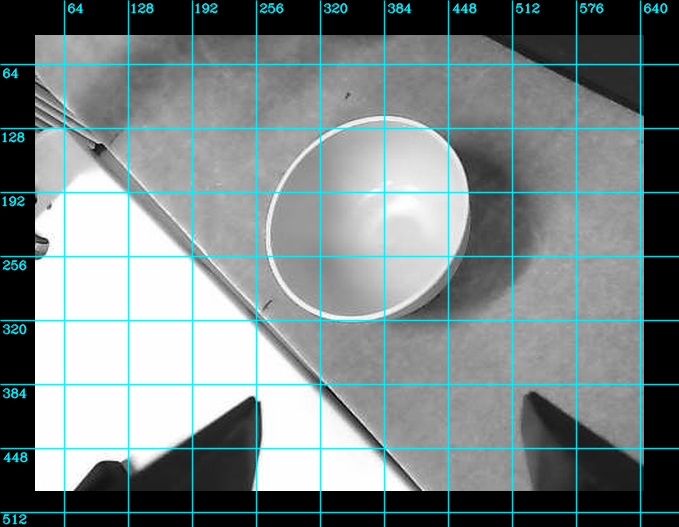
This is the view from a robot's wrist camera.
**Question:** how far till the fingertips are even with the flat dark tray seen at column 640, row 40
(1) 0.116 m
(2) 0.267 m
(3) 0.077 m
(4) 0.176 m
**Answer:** (2)

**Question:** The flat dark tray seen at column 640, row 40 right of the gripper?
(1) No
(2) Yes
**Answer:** (2)

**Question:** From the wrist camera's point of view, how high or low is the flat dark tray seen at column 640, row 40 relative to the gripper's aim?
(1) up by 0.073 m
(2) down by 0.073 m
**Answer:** (1)

